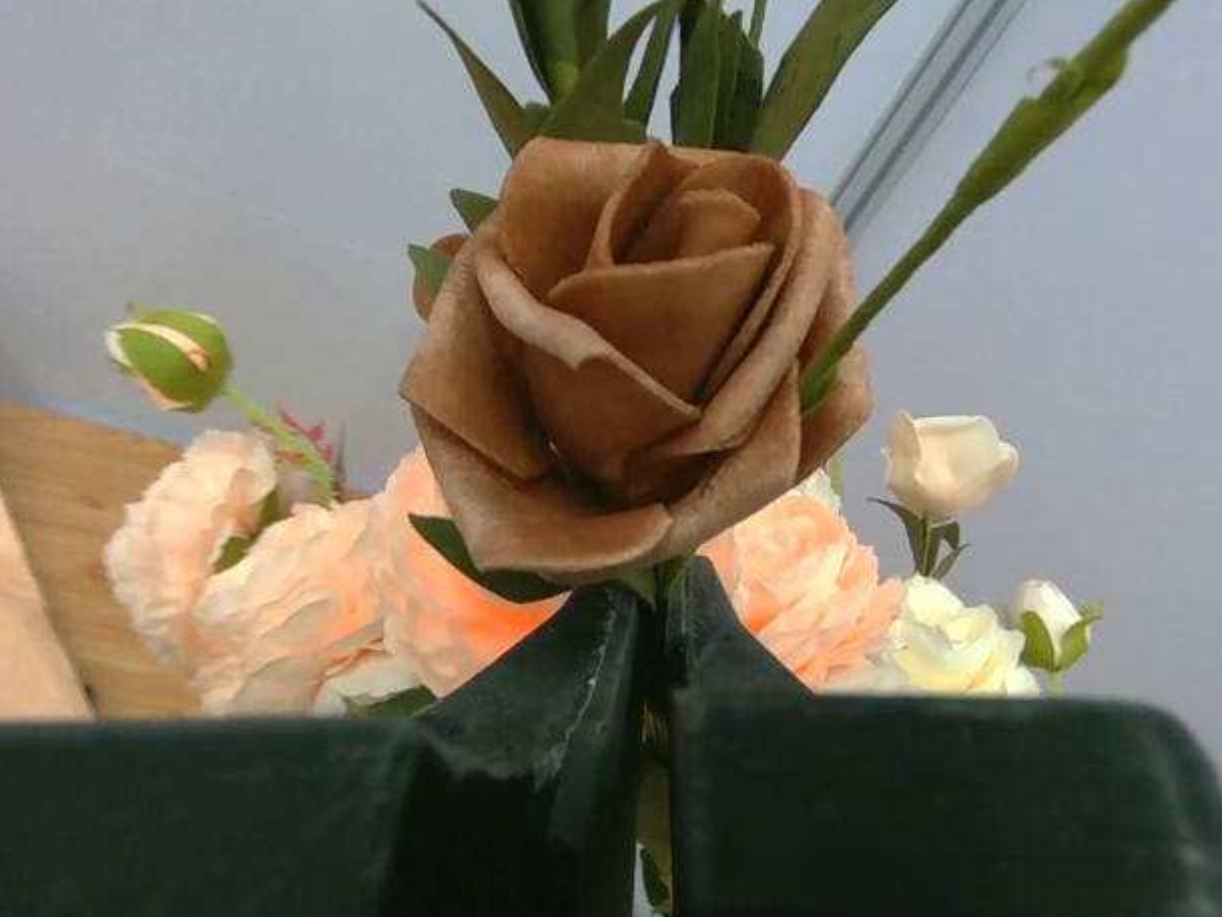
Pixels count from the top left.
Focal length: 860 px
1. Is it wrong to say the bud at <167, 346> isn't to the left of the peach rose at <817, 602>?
Yes.
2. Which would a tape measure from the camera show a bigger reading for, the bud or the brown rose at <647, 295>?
The bud.
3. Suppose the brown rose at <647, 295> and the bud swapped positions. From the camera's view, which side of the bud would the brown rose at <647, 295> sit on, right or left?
Left.
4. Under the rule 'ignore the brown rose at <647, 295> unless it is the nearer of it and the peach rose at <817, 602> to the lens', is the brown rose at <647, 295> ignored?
No.
